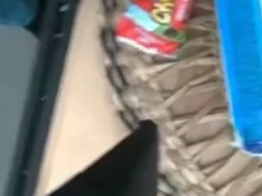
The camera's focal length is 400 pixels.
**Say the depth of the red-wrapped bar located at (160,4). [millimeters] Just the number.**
201

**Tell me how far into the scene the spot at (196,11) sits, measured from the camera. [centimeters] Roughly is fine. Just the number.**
22

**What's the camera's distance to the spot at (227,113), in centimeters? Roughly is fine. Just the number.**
23

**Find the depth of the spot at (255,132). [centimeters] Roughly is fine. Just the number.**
20

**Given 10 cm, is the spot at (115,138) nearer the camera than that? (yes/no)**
no

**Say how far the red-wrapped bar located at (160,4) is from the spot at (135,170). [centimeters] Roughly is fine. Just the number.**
14

